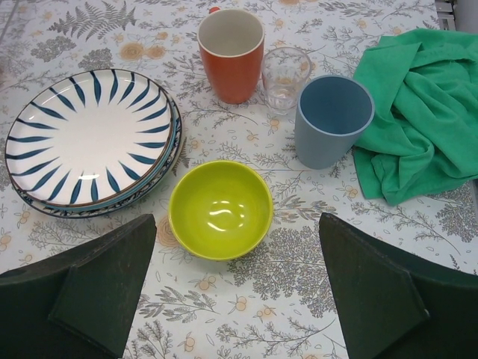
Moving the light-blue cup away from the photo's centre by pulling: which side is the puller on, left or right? right
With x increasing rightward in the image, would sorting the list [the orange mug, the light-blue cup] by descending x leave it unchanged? no
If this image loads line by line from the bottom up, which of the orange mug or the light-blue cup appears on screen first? the light-blue cup
